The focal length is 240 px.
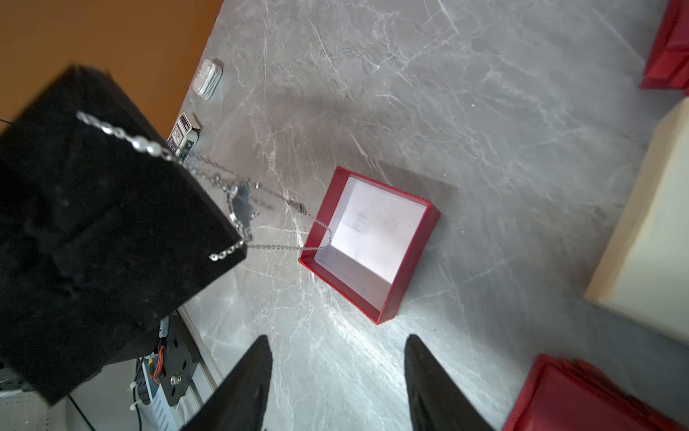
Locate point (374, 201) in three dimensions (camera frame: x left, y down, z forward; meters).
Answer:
(-0.032, -0.007, 0.208)

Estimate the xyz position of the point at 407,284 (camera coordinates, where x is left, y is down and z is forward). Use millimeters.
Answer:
(-51, 50, 176)

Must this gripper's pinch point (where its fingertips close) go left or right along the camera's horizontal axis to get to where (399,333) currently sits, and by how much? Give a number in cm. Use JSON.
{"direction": "right", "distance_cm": 4.5}

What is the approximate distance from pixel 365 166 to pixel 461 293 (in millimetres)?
121

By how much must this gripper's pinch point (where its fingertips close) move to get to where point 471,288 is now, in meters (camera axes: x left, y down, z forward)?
(-0.087, -0.003, 0.062)

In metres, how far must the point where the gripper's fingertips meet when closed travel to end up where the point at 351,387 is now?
0.12

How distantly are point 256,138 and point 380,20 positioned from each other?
0.19m

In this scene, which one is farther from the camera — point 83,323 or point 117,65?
point 117,65

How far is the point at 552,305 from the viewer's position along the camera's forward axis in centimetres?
13.4

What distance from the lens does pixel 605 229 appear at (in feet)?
0.42

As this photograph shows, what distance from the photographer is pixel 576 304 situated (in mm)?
129

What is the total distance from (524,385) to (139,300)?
18.9 cm

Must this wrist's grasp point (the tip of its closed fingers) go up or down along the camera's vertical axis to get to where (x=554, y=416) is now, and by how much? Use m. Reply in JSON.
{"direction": "down", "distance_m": 0.038}

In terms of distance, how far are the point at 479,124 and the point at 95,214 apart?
0.21 metres

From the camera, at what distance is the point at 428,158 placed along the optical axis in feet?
0.62

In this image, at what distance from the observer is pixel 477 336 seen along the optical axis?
150 millimetres

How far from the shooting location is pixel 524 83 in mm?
164

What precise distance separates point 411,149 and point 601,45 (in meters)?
0.12

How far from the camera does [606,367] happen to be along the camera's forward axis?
0.12m

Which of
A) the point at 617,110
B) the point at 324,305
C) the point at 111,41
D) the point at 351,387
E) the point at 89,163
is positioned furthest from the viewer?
the point at 111,41

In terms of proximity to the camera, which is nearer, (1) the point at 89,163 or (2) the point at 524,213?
(1) the point at 89,163

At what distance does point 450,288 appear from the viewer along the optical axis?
16.4cm

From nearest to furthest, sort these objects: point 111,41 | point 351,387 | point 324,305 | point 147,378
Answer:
point 351,387 < point 324,305 < point 147,378 < point 111,41

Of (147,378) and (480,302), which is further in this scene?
(147,378)

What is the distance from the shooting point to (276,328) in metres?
0.24

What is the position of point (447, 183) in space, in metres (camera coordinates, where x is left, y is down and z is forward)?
(-0.081, -0.019, 0.178)

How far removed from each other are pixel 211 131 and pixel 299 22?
208 millimetres
